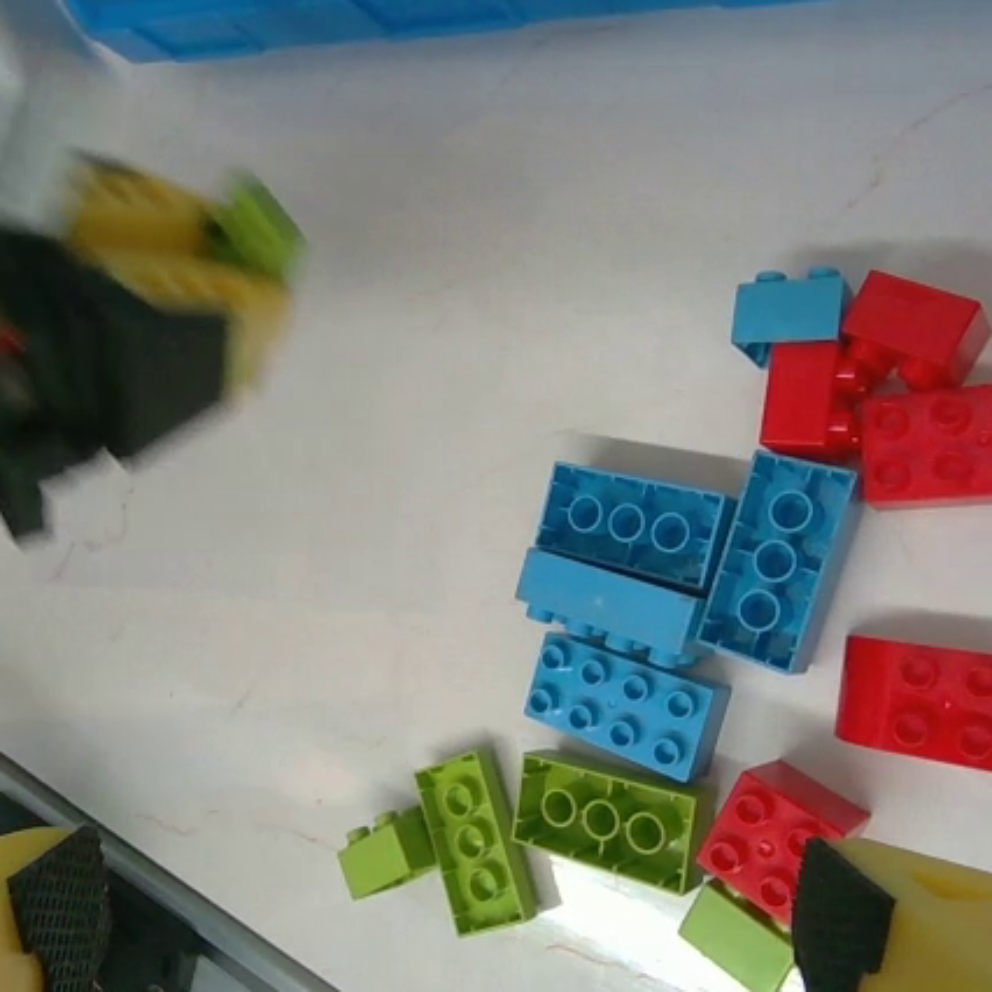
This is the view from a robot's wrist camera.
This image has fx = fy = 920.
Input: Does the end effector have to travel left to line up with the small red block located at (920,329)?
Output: Nope
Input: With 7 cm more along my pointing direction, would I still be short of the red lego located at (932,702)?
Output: Yep
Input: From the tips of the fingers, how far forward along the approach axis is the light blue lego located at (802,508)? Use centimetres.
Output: 19.0 cm
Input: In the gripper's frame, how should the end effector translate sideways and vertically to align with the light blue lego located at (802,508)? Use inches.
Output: Right 4.3 in / down 1.7 in
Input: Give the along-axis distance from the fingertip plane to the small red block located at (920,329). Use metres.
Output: 0.187 m
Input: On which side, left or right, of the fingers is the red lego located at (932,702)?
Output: Right
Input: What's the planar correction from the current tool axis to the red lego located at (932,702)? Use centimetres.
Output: Right 13.6 cm / down 8.0 cm
